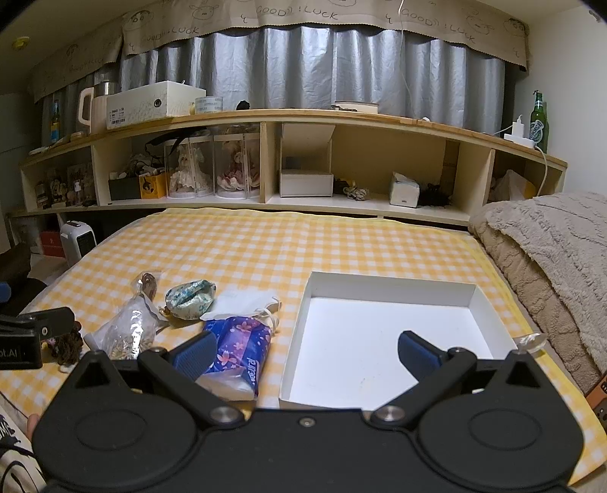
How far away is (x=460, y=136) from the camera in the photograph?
0.68 metres

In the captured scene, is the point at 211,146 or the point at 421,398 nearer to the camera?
the point at 421,398

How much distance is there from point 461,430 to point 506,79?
151.9 centimetres

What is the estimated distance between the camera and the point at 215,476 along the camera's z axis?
3.7cm

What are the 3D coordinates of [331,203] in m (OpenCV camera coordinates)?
(0.065, -0.181, 0.855)

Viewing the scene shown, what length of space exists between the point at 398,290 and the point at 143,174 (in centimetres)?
95.2

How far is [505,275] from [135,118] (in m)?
1.14

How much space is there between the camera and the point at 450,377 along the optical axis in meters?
0.07

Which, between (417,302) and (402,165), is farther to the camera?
(402,165)

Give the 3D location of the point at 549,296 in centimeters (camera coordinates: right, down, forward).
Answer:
(48.2, 6.8, 41.2)

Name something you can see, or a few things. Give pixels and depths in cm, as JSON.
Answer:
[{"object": "blue tissue pack", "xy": [239, 347], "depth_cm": 33.4}, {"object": "beige blanket", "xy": [550, 243], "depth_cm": 42.8}, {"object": "long wooden shelf", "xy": [342, 118], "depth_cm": 70.0}, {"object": "white face mask", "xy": [247, 302], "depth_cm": 46.7}, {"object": "white shallow box", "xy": [391, 286], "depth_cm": 48.0}, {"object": "floral cloth pouch", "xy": [190, 299], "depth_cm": 42.5}]

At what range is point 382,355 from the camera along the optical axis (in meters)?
0.38

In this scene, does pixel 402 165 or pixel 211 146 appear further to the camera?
pixel 402 165

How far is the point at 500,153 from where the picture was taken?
878 mm

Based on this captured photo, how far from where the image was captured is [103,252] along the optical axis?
0.56m

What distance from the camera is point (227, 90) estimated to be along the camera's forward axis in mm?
948

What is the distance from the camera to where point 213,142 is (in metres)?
0.87

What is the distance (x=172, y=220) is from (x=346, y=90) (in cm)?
78.7
